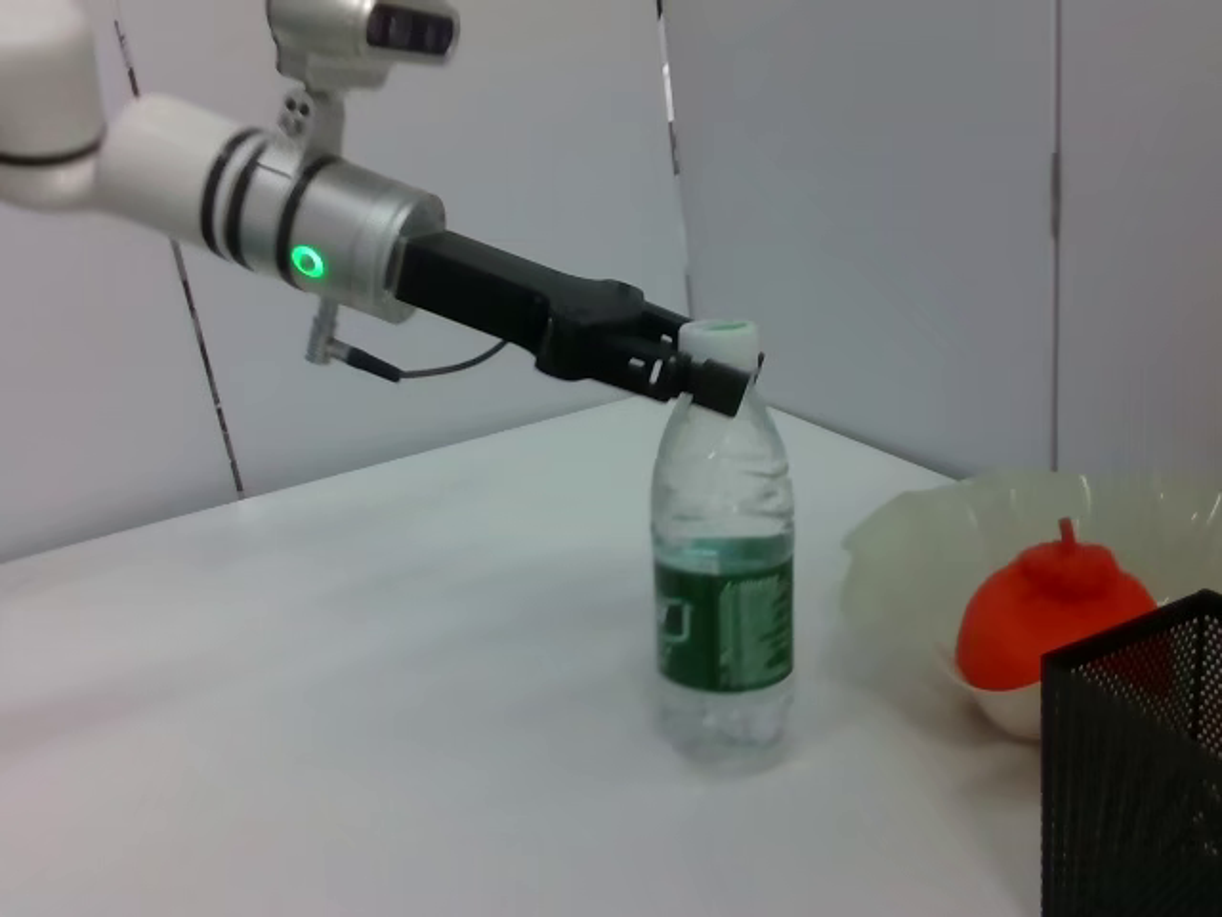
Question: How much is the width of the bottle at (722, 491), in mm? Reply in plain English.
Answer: From the image, the width of the bottle at (722, 491) is estimated at 58 millimeters.

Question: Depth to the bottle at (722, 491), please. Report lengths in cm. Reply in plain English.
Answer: In this image, the depth of the bottle at (722, 491) is roughly 48.2 centimeters.

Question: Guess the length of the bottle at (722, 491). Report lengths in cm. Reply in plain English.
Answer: The object referred to as the bottle at (722, 491) is roughly 15.5 centimeters long.

